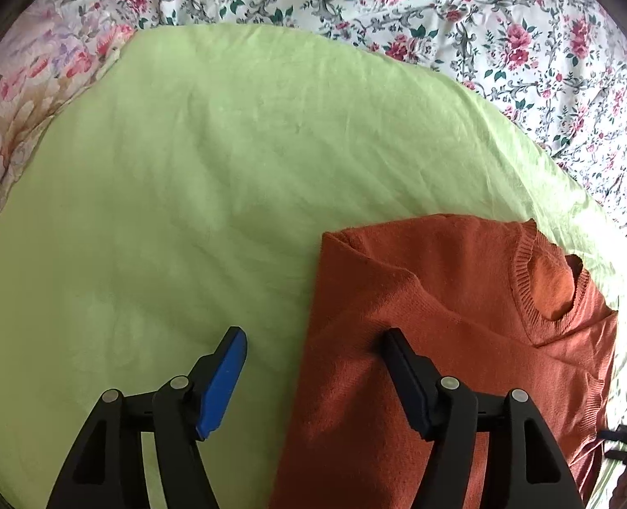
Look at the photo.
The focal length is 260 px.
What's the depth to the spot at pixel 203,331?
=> 11.8 cm
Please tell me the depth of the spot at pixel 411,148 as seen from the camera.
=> 17.1 cm
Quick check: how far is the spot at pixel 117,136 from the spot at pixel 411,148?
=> 21.8 cm
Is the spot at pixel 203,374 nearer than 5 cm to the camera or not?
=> no
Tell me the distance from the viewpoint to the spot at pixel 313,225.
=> 14.4 cm
